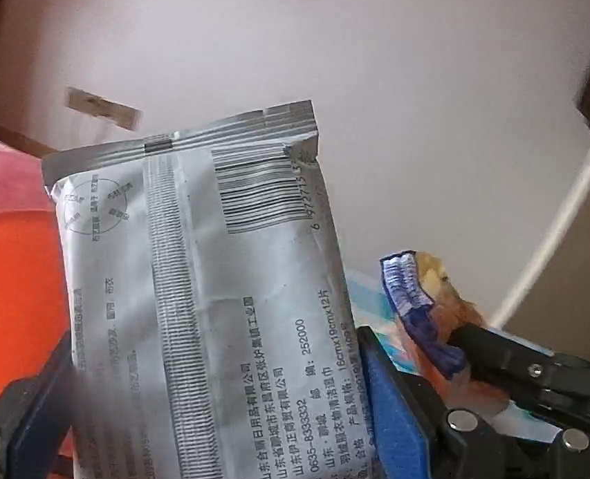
The camera is separated from the spot at pixel (187, 171) by 12.1 centimetres.
The estimated depth of the spot at pixel (195, 278) from the camera is 10.8 centimetres.
The spot at pixel (373, 292) is at a depth of 59.1 centimetres.
The spot at pixel (325, 310) has a depth from the camera of 10.7 centimetres.
For the spot at pixel (216, 245) versus the spot at pixel (47, 30), the deeper object is the spot at pixel (47, 30).
